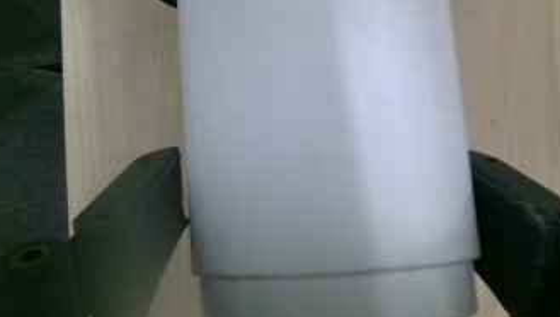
The scene depth at pixel (53,198) is 28 cm.
The scene depth at pixel (540,41) is 22 cm.
The scene depth at pixel (339,28) is 7 cm.
The scene depth at pixel (57,128) is 30 cm.
The scene depth at pixel (331,31) is 7 cm.
